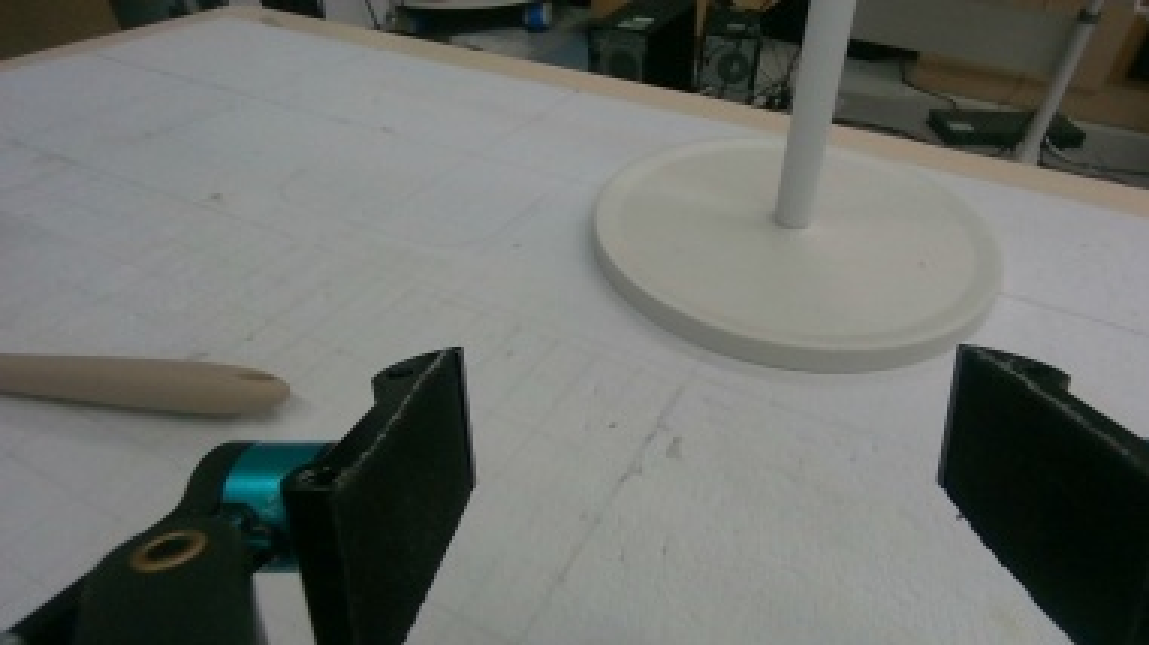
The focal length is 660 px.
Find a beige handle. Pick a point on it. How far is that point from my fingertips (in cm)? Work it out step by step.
Where the fingertips would meet: pixel (691, 399), depth ≈ 11.2 cm
Beige handle: pixel (167, 384), depth ≈ 23.7 cm
Forward = object depth − fingertip depth = 23.7 − 11.2 = 12.5 cm
Right of the fingertips ≈ -18.0 cm
Down from the fingertips ≈ 0.2 cm
Total distance = √(forward² + right² + down²) = √(12.5² + (-18.0)² + 0.2²) = 21.9 cm
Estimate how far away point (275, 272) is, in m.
0.314
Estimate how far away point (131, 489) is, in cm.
21.9
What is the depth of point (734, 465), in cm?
23.6
